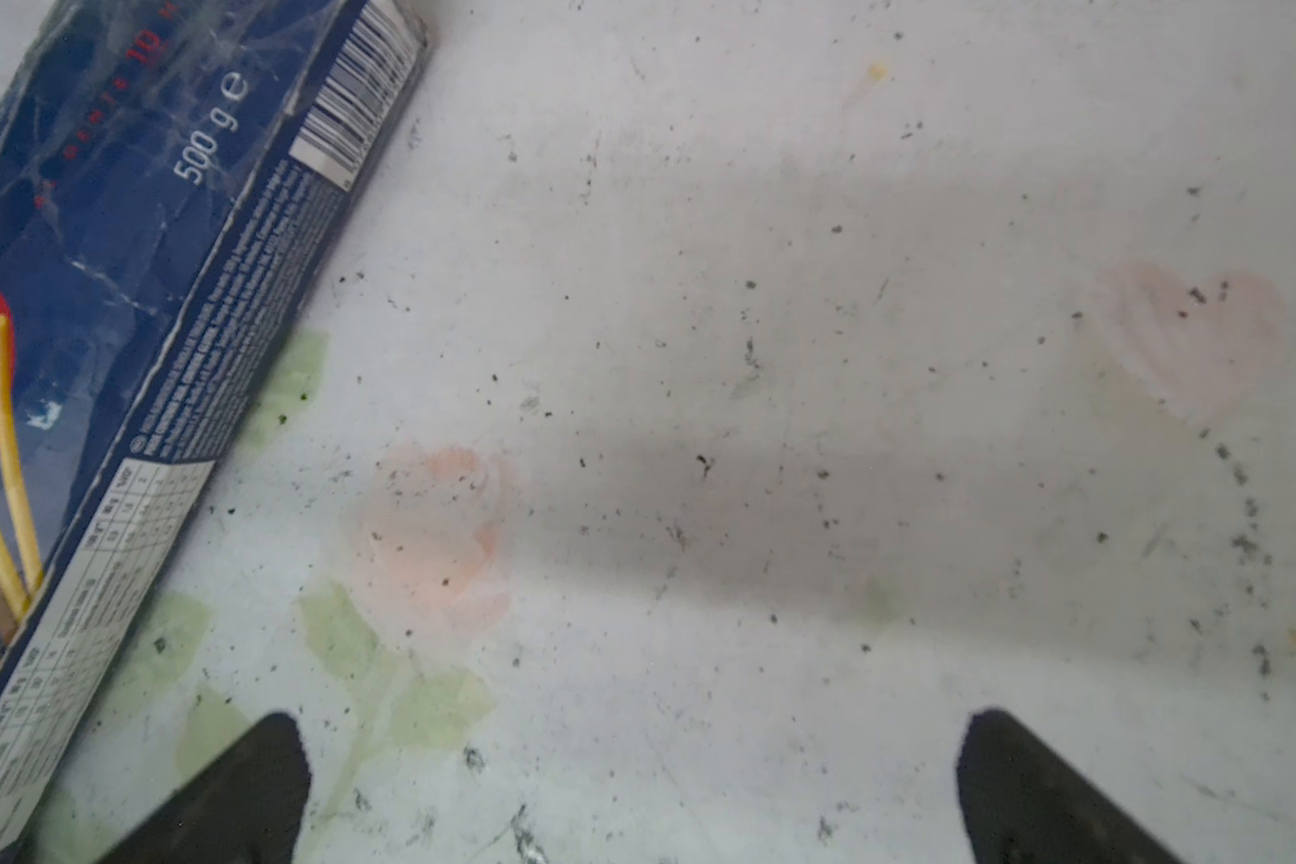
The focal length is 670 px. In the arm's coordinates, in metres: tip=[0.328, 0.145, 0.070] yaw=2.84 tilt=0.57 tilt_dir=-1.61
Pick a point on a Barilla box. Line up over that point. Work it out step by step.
Barilla box: at (147, 207)
Where the gripper would land: (668, 621)
Offset right in the picture ≈ -0.100 m
Offset up in the picture ≈ 0.084 m
Picture right, in the arm's axes = (cos(yaw), sin(yaw)) = (cos(2.84), sin(2.84)) = (-0.955, 0.297)
Picture up, in the arm's axes = (-sin(yaw), cos(yaw)) = (-0.297, -0.955)
Move = offset right × picture right + offset up × picture up = -0.100 × (-0.955, 0.297) + 0.084 × (-0.297, -0.955) = (0.071, -0.110) m
New position = tip + move = (0.328, 0.145) + (0.071, -0.110) = (0.399, 0.035) m
Distance to move = √(0.071² + (-0.110)²) = 0.131 m
Lined up before moving (within 0.02 m)? 0.131 ≥ 0.02, so no
